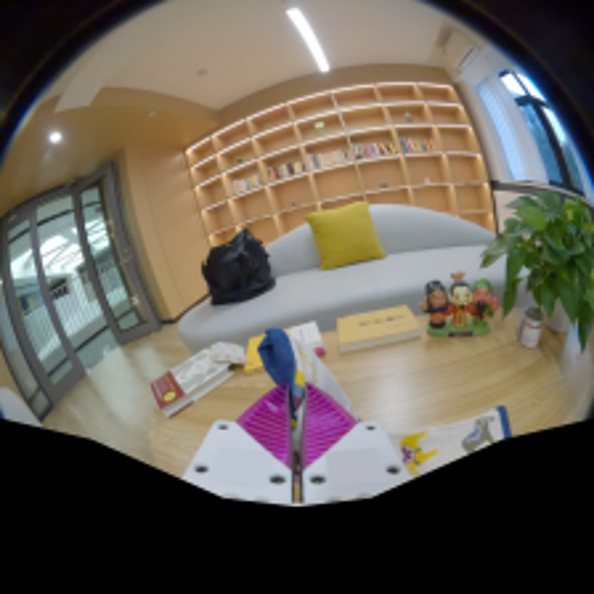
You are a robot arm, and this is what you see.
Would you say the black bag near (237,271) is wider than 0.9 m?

no

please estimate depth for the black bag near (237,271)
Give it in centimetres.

114.2 cm

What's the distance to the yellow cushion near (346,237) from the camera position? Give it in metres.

1.339 m

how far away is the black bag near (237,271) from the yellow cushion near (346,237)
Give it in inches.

26.2 in

